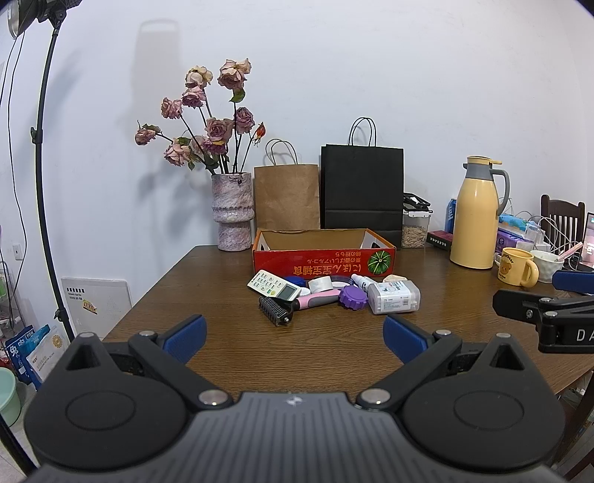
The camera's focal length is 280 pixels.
Operator: Would someone be mistaken to describe the yellow thermos jug as bigger than the purple ridged cap seen at 352,297? Format: JSON
Robot: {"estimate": "no"}
Operator: If something struck the yellow thermos jug on its left as seen in the photo, would the yellow thermos jug move toward the middle or the edge of the frame? Format: JSON
Robot: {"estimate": "the edge"}
Operator: Using clock directions with 12 straight ahead, is the yellow thermos jug nearer 3 o'clock or 9 o'clock for someone behind the camera facing the same way? Format: JSON
Robot: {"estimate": "3 o'clock"}
